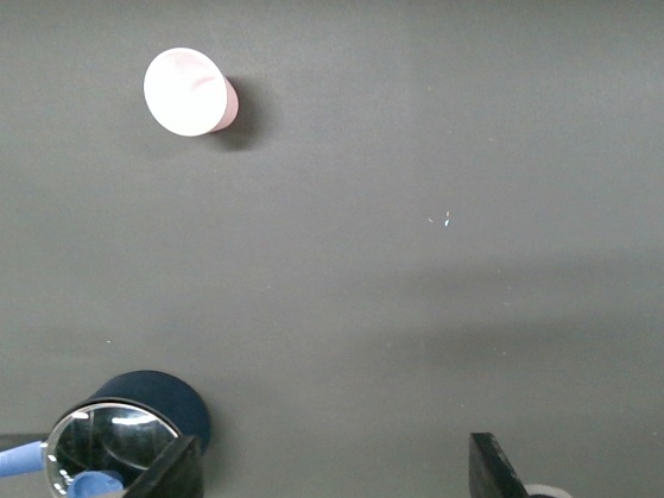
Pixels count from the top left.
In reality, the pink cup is 75 millimetres wide.
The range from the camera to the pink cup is 443 millimetres.
